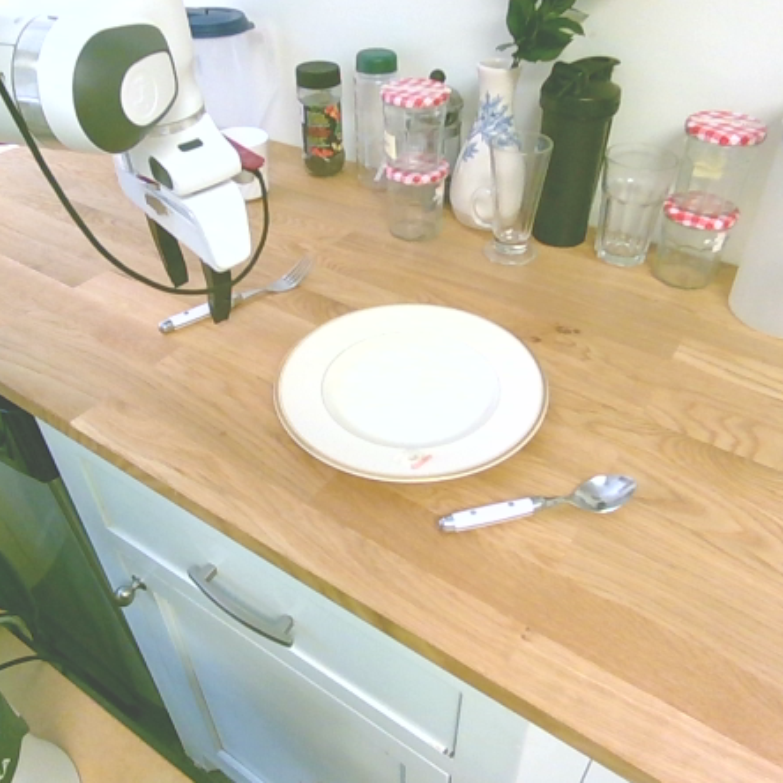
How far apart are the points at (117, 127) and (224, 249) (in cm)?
15.2
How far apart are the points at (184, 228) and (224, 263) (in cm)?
5.8
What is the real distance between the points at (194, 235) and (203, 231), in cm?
3.6
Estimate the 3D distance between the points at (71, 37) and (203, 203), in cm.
16.1
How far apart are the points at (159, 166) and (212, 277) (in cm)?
12.9
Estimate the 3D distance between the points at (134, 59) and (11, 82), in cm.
8.4
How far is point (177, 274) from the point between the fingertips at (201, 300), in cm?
4.3
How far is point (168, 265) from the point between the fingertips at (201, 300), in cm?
5.2
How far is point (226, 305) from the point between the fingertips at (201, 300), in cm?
5.5
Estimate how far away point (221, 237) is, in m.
0.617
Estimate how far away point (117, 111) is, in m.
0.490
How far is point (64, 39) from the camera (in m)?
0.472
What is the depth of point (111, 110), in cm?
48.6
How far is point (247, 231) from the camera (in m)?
0.634
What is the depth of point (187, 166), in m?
0.584
